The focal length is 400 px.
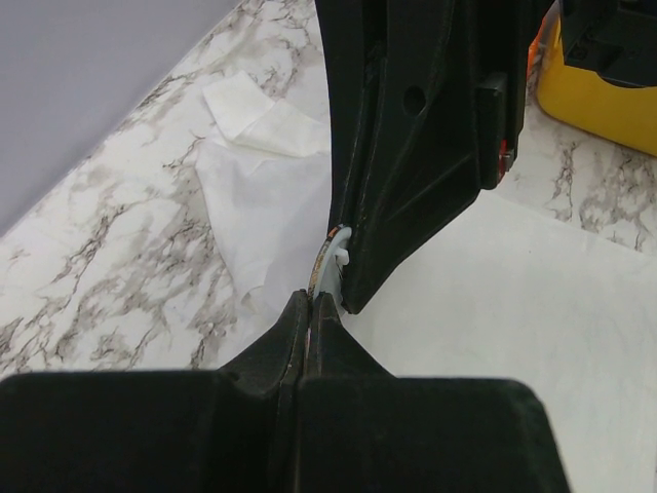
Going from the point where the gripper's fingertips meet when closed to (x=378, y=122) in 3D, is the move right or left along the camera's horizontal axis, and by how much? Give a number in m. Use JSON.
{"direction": "right", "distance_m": 0.023}

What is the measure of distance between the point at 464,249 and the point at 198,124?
34.3cm

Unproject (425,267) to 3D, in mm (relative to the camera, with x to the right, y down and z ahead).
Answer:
(102, 17, 434)

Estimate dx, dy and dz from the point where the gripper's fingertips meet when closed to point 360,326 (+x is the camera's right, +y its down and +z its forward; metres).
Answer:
(0.036, 0.056, 0.253)

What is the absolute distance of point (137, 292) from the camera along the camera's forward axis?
1.297 feet

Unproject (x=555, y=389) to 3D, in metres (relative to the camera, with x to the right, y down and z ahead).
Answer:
(0.224, 0.138, 0.397)

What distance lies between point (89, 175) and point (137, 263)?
124 mm

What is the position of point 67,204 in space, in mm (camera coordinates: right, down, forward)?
(-282, -50, 425)

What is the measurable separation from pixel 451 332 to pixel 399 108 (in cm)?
32.0

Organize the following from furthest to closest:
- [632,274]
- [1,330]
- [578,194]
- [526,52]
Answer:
[578,194], [632,274], [1,330], [526,52]

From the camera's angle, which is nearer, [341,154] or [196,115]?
[341,154]

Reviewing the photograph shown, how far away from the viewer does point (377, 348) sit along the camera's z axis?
395 millimetres

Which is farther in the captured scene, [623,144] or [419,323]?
[623,144]

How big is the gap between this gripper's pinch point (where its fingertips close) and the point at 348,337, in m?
0.051

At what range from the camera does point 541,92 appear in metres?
0.528

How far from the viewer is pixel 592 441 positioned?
381 mm

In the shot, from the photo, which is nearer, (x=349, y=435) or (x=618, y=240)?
(x=349, y=435)

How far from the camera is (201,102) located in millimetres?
494

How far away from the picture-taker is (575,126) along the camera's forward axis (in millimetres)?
534

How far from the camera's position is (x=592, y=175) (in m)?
0.509

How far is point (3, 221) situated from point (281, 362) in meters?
0.456

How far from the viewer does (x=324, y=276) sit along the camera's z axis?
148 mm

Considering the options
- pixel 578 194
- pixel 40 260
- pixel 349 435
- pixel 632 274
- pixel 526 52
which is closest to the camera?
pixel 349 435

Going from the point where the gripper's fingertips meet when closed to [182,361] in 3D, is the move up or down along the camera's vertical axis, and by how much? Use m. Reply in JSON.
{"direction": "down", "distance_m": 0.084}

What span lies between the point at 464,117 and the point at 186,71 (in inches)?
18.40

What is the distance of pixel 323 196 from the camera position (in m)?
0.456

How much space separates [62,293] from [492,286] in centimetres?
43.9
